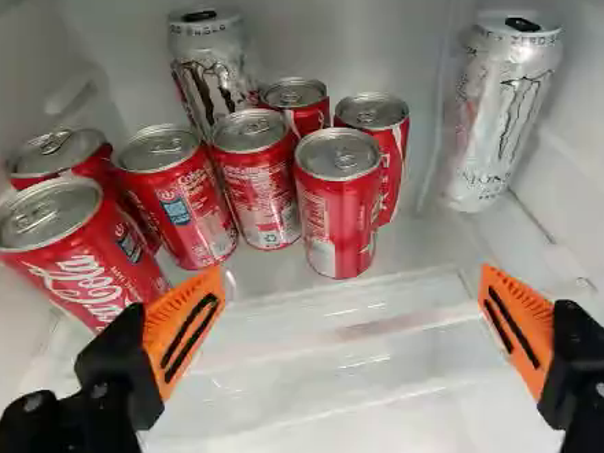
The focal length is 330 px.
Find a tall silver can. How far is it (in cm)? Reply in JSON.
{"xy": [210, 72], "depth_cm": 24.2}
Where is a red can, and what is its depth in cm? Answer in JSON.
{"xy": [339, 209], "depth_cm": 19.9}
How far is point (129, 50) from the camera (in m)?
0.323
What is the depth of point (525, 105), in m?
0.224
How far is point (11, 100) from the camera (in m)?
0.218
